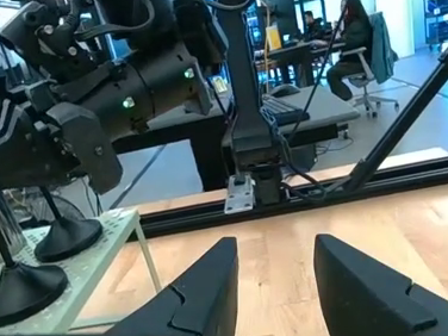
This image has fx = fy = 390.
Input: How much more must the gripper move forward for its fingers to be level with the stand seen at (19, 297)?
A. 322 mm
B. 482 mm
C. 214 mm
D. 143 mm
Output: D
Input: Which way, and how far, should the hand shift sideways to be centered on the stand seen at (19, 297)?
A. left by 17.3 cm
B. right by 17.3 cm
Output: A
